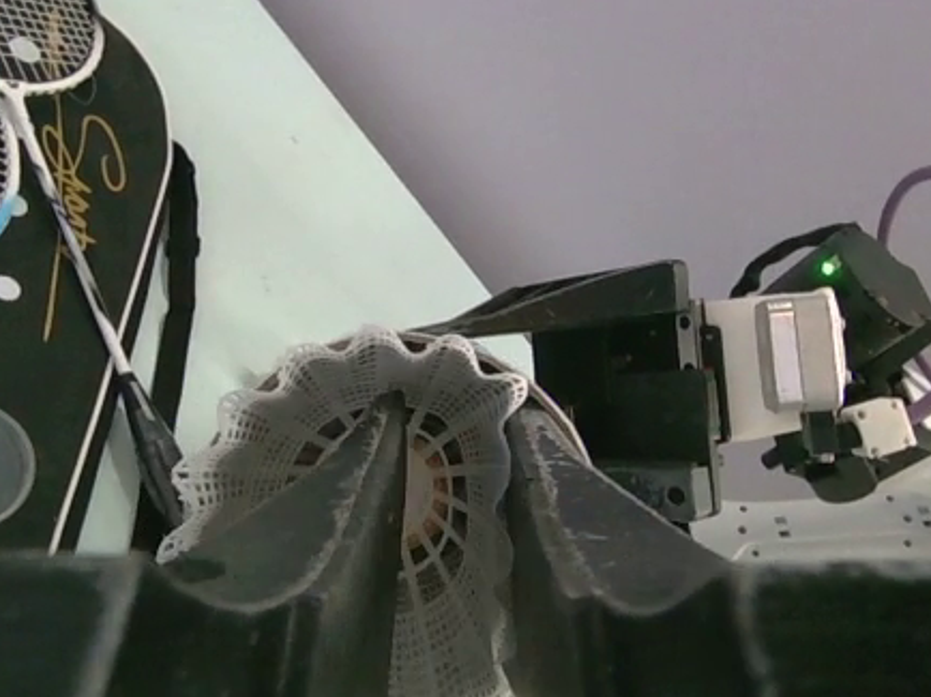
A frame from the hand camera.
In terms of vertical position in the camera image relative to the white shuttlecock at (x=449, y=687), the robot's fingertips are further up.
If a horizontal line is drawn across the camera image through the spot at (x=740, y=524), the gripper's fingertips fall above it.
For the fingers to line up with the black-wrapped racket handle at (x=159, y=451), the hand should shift 17.4 cm to the left.
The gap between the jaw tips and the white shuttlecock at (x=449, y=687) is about 4.6 cm.
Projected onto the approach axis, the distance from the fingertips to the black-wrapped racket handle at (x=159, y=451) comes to 16.3 cm.
